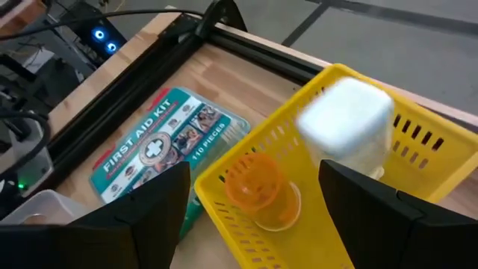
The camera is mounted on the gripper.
**After rotating the image 360 degrees, does the white bottle located at (x=344, y=122) appear to the left of the orange bottle located at (x=261, y=191)?**
no

**Would you agree or disagree that, from the camera's view, the white bottle located at (x=344, y=122) is not on the gripper's right?**
disagree

